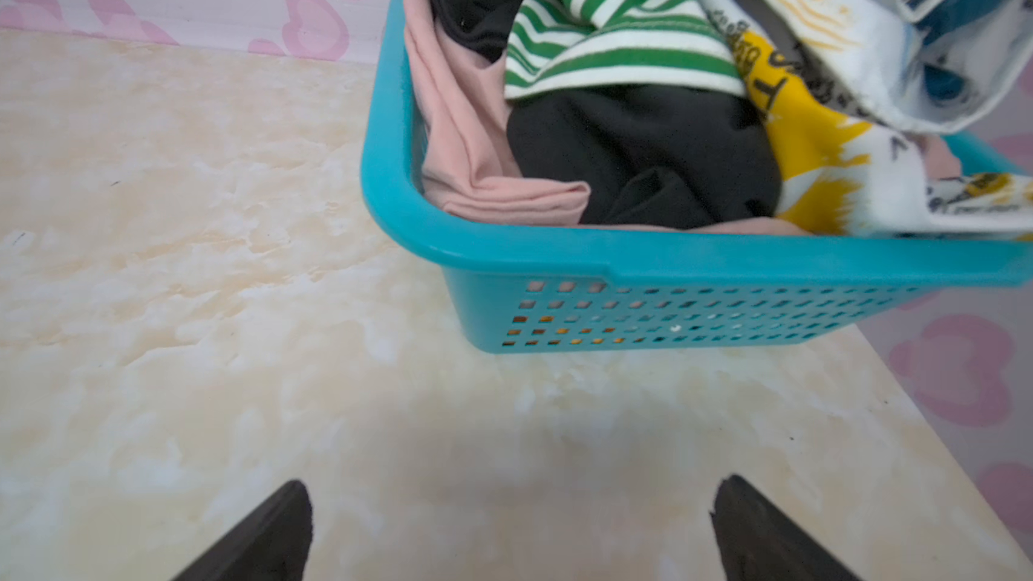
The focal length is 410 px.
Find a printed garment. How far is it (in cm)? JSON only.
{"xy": [859, 189], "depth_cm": 11.3}
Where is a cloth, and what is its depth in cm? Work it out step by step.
Pixel: (669, 152)
Opposite edges: (511, 148), (776, 163)
Span in pixels = √((776 − 511)² + (163 − 148)²) = 265 px
Physical span ≈ 8.3 cm
Depth = focal length × physical span ÷ span in pixels = 410 × 8.3 ÷ 265 = 12.8 cm
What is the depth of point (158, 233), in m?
0.214
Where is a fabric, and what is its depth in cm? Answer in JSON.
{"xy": [475, 184], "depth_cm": 11.8}
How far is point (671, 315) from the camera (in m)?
0.168
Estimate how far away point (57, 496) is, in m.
0.139
